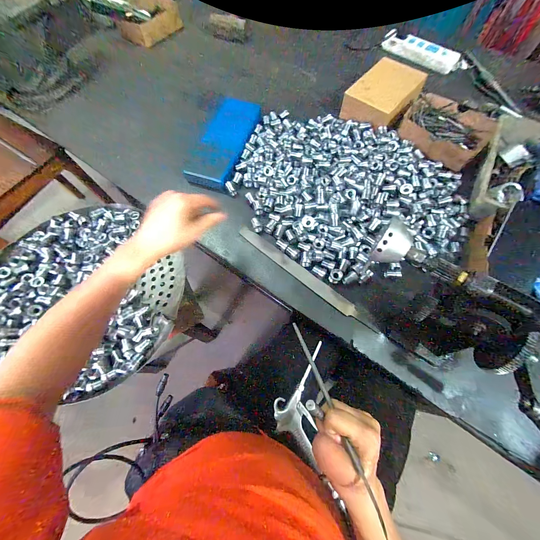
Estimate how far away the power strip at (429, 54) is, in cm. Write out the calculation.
Opposite edges: (384, 38), (466, 69)
True size ≈ 24.5 cm
Size in pixels = √((466 − 384)² + (69 − 38)²) = 88 px
Focal length ≈ 240 px
Distance from the camera = focal length × true size ÷ size in pixels = 240 × 24.5 ÷ 88 = 66.8 cm
